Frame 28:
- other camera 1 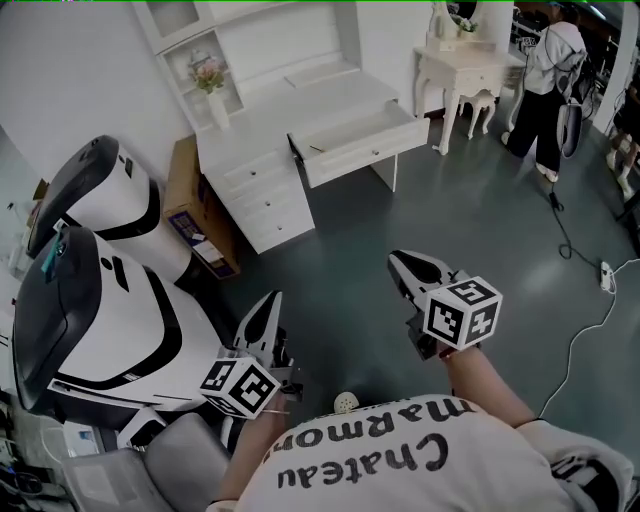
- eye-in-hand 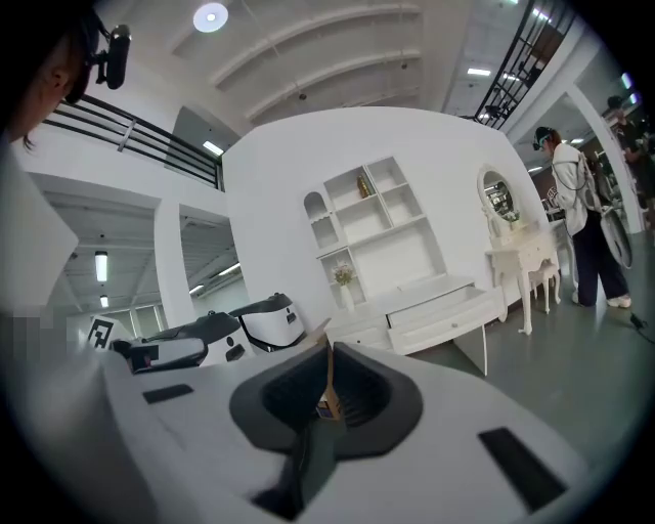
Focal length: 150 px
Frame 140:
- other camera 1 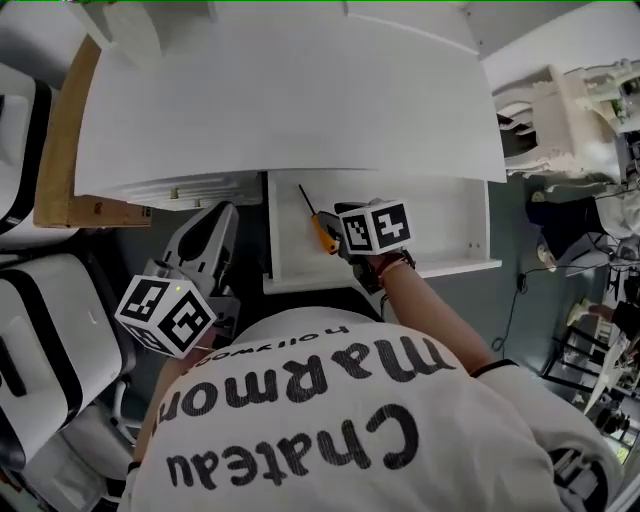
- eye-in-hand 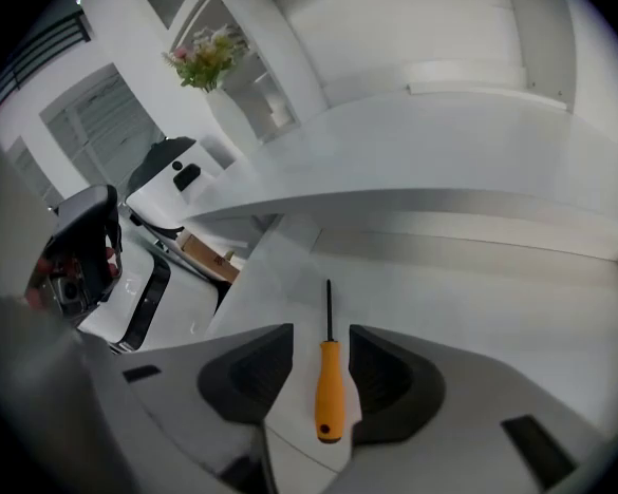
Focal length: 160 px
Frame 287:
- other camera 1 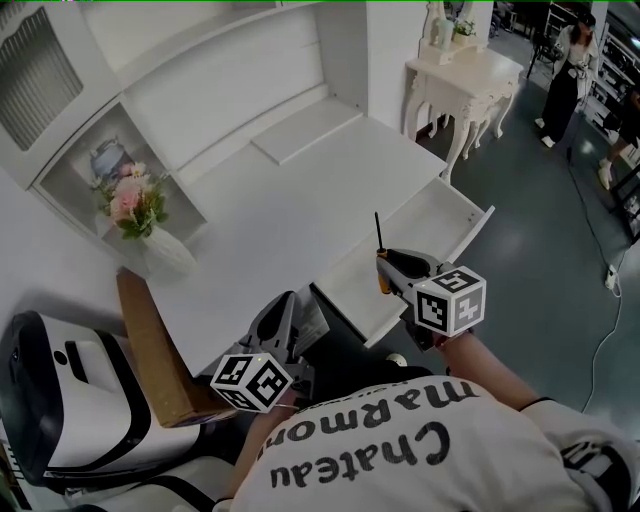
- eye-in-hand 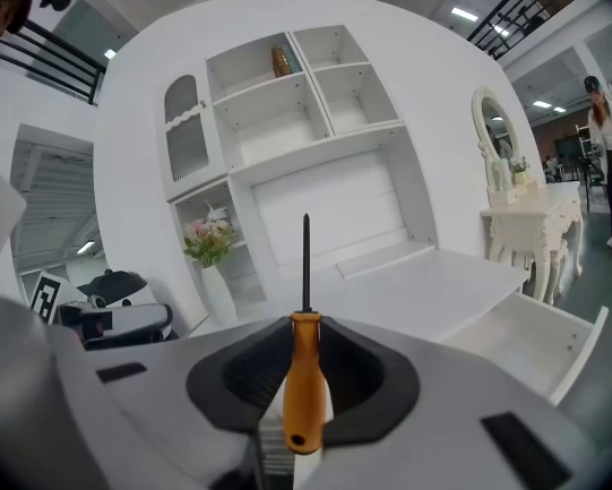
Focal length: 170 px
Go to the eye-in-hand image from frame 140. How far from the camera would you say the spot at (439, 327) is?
0.1 meters
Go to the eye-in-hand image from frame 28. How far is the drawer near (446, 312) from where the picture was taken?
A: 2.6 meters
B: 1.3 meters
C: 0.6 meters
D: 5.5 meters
C
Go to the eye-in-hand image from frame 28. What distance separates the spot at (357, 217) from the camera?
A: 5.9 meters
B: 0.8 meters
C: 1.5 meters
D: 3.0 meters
C
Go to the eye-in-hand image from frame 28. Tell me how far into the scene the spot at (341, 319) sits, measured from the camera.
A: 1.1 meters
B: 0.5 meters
A
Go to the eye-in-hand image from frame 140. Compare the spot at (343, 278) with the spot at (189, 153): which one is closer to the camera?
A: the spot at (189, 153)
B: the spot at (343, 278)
B
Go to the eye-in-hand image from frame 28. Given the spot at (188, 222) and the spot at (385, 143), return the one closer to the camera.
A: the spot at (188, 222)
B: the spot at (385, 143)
B
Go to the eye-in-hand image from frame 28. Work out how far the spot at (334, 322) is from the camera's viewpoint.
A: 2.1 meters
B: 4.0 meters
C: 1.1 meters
C
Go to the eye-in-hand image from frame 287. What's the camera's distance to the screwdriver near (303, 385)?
0.1 meters
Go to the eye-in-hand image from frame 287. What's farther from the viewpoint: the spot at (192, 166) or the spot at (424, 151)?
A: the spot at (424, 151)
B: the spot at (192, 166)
A
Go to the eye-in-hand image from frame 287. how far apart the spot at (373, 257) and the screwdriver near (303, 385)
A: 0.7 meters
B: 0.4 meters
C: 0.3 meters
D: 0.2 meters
A
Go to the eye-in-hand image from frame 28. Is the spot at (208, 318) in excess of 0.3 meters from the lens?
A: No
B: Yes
B
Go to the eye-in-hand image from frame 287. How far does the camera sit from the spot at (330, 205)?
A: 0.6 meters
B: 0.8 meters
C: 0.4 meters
B
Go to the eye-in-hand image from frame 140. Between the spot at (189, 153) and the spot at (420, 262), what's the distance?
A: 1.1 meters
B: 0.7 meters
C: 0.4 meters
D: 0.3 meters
A
